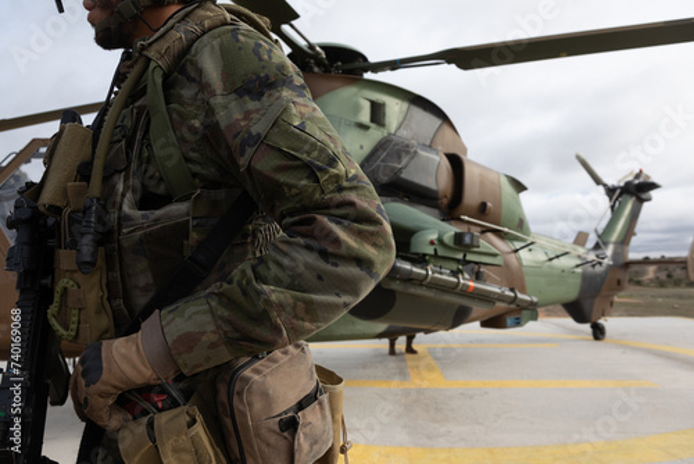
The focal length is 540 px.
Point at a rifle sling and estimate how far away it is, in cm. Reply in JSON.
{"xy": [199, 260], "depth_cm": 80.4}
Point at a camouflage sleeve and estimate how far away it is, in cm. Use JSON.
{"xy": [289, 195], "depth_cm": 73.9}
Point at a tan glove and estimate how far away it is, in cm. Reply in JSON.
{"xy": [120, 373], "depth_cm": 71.4}
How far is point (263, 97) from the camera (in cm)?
77.3
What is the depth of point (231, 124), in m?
0.76
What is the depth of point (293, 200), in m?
0.74
